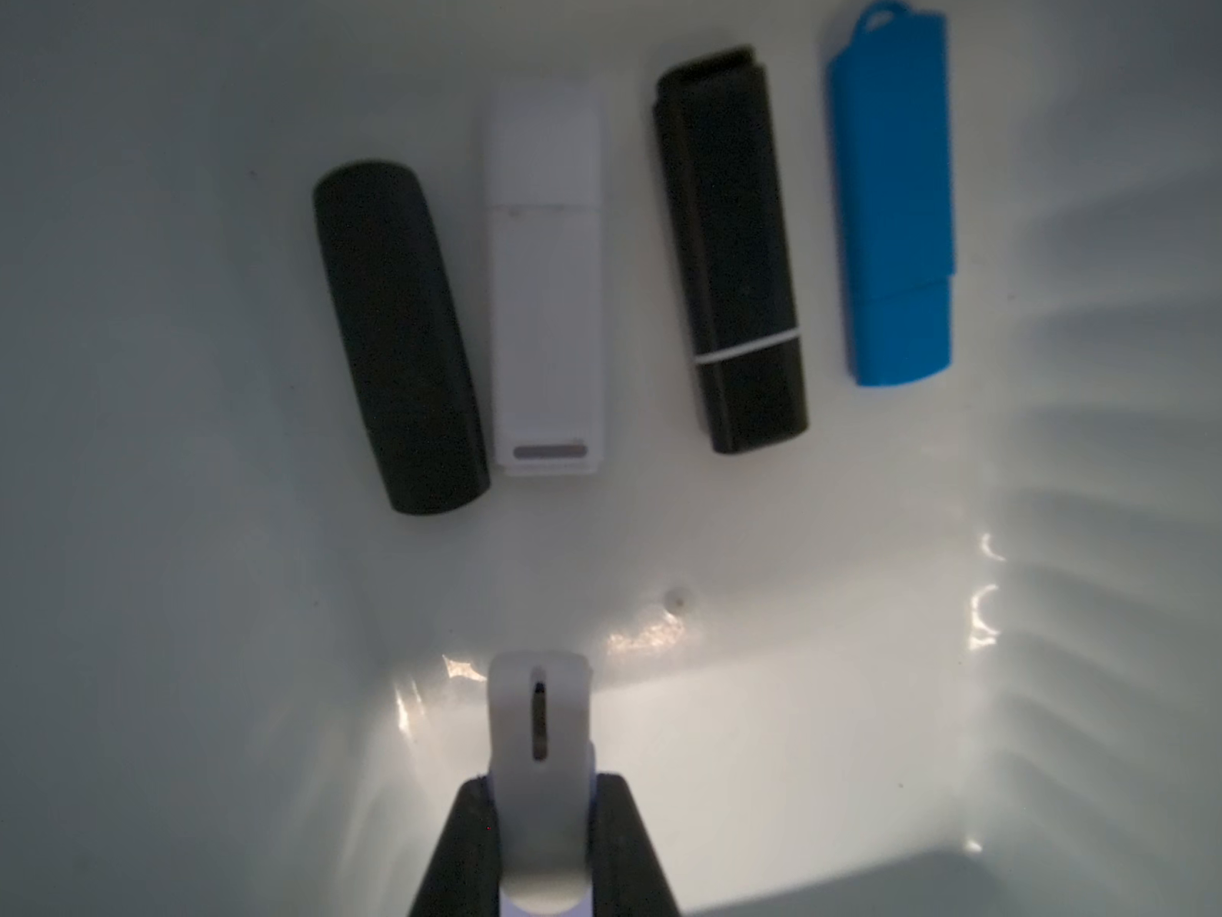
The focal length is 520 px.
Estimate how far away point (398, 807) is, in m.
0.12
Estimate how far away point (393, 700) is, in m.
0.11
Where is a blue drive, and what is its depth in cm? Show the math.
Location: (890, 72)
Opposite edges: (838, 193), (950, 189)
Apparent span = sqrt((950 - 838)^2 + (193 - 189)^2) = 112 px
Actual span ≈ 1.8 cm
Depth = focal length * actual span / apparent span = 520 * 1.8 / 112 = 8.4 cm
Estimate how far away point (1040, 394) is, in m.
0.09
